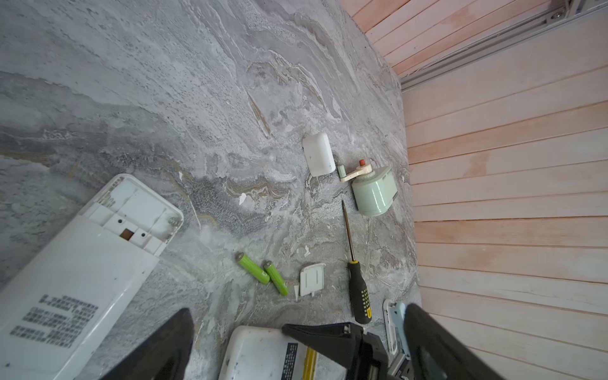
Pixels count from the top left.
horizontal and vertical gripper correction for the yellow strip near column 309, row 362 ... right by 2 cm / down by 19 cm
required lateral move for the larger white plastic remote control near column 82, row 263 ... left
axial distance tip to the yellow strip near column 309, row 362 ... 8 cm
gripper advance to level with the larger white plastic remote control near column 82, row 263 ... 3 cm
